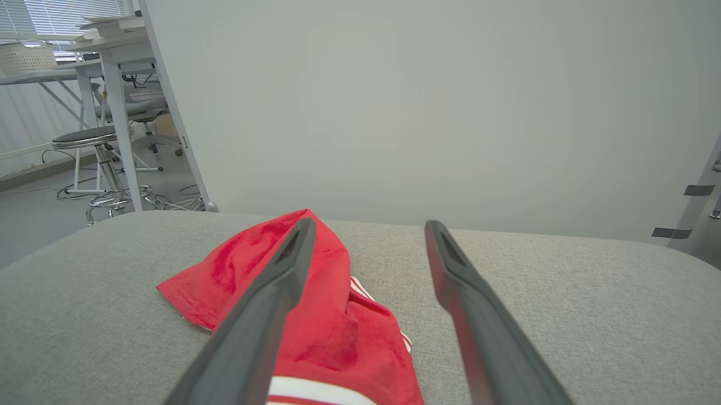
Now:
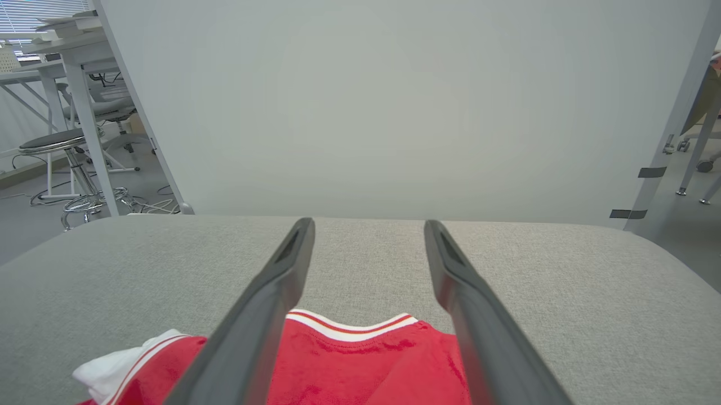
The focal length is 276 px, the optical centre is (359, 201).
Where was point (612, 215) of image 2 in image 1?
[654, 233]
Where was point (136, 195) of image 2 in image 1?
[158, 194]
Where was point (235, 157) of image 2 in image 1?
[264, 159]
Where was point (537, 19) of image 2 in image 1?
[585, 28]
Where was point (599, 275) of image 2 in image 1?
[658, 293]
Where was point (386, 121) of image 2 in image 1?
[421, 127]
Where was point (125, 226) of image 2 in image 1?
[156, 221]
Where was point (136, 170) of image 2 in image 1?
[160, 169]
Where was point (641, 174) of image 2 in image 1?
[687, 192]
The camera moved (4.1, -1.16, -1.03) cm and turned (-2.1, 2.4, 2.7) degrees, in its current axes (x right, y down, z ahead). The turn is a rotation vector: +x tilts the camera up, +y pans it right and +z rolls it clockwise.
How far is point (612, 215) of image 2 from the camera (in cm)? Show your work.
Same point in image 1: (654, 233)
Lens distortion: too large to triangulate
Estimated depth: about 56.2 cm
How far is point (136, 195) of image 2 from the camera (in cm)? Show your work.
Same point in image 1: (158, 194)
Lens distortion: small
Without the rotation = (158, 194) rotated by (2.1, -2.4, -2.7) degrees = (139, 194)
Shift in x = 139 - 136 = 3 px, too small to triangulate
Estimated depth: about 166.7 cm
